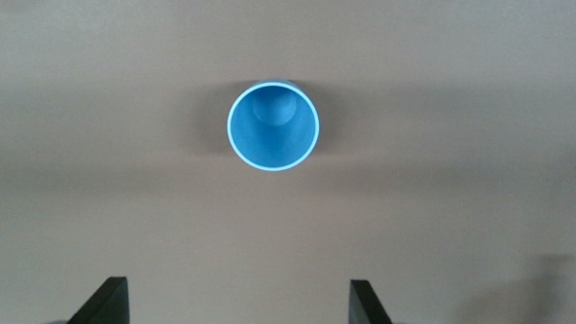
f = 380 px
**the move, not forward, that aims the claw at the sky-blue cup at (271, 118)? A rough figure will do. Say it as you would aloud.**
right: two centimetres and up: seven centimetres

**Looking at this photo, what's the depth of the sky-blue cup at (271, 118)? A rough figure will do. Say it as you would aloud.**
forty-three centimetres

